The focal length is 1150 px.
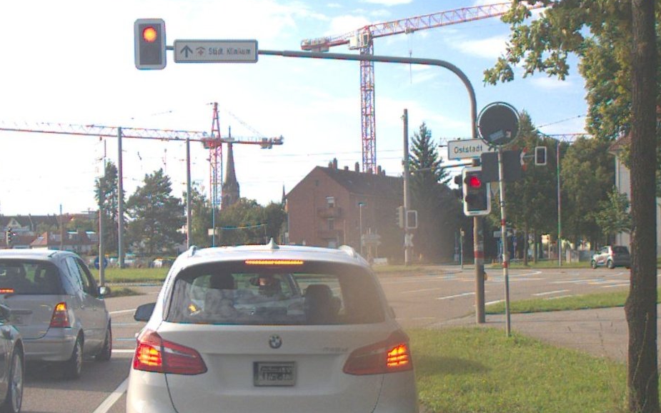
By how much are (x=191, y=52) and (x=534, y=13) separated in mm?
14028

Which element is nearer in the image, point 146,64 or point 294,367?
point 294,367

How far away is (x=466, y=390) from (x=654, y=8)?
13.7ft

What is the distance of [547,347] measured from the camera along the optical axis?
53.1 feet

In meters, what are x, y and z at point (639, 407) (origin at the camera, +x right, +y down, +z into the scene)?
(2.34, 1.46, 8.88)

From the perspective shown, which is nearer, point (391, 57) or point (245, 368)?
point (245, 368)

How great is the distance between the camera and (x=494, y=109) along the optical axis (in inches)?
713

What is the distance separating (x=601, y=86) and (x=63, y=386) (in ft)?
79.1

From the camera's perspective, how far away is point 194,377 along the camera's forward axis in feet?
21.1

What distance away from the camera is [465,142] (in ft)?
81.3

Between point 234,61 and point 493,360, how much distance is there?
38.5 ft

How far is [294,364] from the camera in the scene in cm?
648

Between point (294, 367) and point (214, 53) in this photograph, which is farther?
point (214, 53)

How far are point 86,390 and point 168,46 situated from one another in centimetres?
1203

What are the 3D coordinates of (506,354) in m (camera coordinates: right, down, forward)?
(2.26, 1.82, 15.02)

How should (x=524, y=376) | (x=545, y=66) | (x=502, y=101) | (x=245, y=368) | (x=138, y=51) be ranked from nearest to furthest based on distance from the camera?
1. (x=245, y=368)
2. (x=545, y=66)
3. (x=524, y=376)
4. (x=502, y=101)
5. (x=138, y=51)

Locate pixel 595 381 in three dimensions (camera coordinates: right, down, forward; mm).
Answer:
(2643, 1666, 11665)

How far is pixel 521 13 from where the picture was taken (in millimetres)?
10982

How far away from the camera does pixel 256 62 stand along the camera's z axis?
955 inches

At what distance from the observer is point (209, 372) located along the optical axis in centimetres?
649

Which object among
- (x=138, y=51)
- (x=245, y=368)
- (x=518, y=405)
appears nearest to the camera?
(x=245, y=368)

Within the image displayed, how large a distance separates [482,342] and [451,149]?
27.5ft

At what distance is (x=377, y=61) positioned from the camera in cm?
2474
